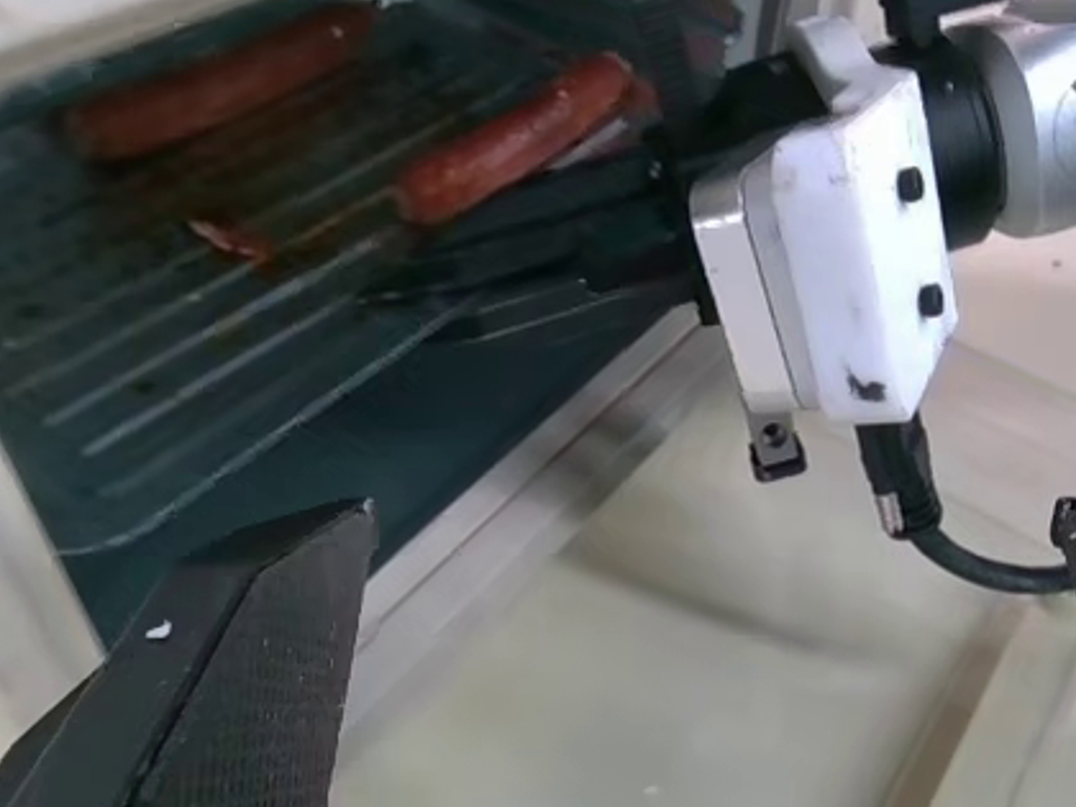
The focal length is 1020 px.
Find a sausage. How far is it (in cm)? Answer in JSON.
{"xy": [149, 114], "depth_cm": 28.0}
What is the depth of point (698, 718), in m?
0.25
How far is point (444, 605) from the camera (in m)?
0.26
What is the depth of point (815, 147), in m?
0.15
